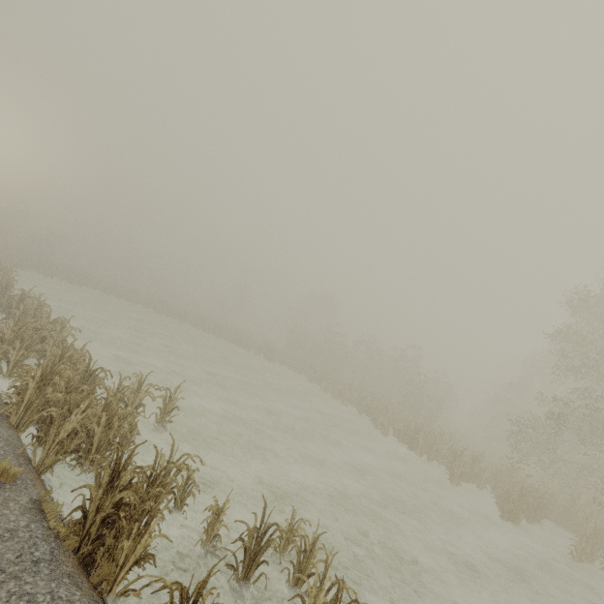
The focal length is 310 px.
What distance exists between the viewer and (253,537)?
4969mm

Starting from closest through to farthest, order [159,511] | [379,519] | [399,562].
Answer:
1. [159,511]
2. [399,562]
3. [379,519]

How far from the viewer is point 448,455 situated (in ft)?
52.2

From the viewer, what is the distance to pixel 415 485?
13581 millimetres

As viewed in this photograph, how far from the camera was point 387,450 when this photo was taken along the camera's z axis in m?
17.8

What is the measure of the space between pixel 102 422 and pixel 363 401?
19.8 meters

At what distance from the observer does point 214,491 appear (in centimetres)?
787

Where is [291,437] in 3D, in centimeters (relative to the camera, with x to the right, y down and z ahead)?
(-46, 614, 1390)

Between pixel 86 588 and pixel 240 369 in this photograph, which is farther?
pixel 240 369

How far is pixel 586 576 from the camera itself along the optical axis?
10.7m

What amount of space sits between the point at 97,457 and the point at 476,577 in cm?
992

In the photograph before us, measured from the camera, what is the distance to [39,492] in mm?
4739

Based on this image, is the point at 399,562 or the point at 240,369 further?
the point at 240,369

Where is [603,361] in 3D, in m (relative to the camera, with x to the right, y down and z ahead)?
(13.88, 2.79, 14.33)

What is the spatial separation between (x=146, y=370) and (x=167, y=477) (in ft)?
40.1

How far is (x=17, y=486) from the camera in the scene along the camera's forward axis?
453 centimetres

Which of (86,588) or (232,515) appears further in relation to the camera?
(232,515)

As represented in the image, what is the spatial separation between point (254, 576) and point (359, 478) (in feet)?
24.0

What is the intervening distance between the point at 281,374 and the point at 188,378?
1529 cm

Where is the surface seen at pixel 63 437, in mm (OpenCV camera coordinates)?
(-4481, 2553, 5803)

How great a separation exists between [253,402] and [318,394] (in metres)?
11.3

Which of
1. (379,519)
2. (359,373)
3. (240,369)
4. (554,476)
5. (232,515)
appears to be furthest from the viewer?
(359,373)
